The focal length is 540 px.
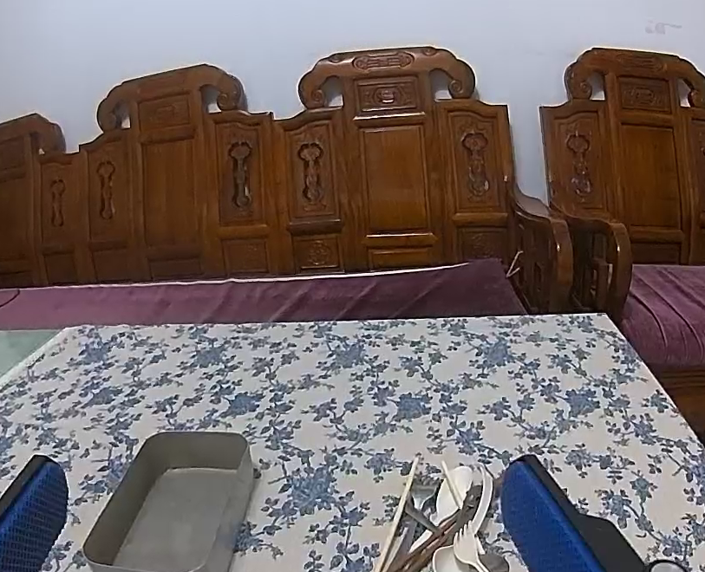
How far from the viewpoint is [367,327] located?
3.068 ft

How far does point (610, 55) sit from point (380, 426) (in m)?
1.39

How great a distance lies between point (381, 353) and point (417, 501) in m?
0.35

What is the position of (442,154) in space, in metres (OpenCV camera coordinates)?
(0.270, -0.385, 1.527)

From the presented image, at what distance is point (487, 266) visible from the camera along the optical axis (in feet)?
4.87

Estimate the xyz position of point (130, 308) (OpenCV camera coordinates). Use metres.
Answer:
(-0.621, 0.061, 1.410)

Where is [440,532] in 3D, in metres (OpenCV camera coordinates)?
(0.086, 0.224, 0.450)

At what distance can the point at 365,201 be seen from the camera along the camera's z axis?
156.8 cm

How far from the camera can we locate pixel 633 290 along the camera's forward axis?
1218 mm

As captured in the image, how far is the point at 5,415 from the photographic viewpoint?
2.290 feet

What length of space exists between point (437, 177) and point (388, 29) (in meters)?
0.48

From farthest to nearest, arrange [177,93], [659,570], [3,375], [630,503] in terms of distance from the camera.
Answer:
[177,93] → [3,375] → [630,503] → [659,570]

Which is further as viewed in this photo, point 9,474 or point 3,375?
point 3,375

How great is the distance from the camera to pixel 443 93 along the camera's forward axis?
60.17 inches

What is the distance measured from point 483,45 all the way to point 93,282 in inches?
58.96

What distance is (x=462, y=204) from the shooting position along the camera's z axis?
153.4 centimetres

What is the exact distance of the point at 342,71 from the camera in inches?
59.77

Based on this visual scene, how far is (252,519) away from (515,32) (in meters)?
1.50

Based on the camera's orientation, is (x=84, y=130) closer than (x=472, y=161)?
No

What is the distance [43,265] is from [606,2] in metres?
2.12

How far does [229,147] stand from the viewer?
159.8 centimetres

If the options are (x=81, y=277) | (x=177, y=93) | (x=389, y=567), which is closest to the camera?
(x=389, y=567)

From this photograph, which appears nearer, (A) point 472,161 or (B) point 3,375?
(B) point 3,375
